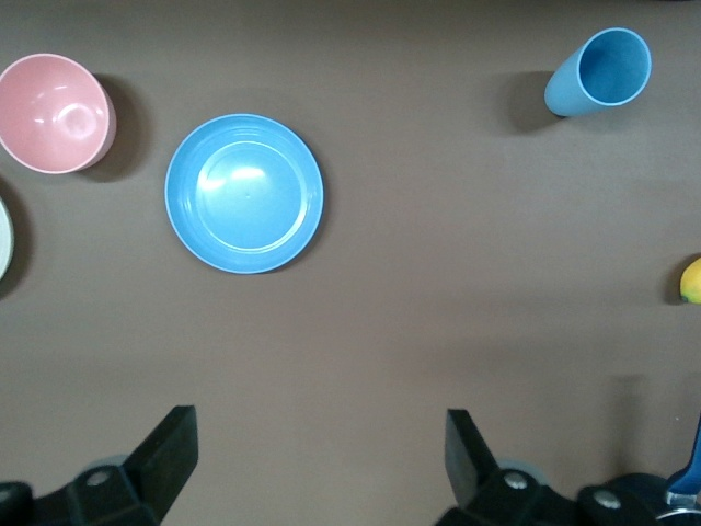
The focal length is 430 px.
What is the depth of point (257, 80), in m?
0.538
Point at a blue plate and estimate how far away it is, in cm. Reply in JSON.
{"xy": [244, 189], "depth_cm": 54.6}
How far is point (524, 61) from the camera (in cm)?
53.7
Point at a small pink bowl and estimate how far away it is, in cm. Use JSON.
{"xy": [57, 112], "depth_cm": 52.6}
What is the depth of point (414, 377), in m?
0.582
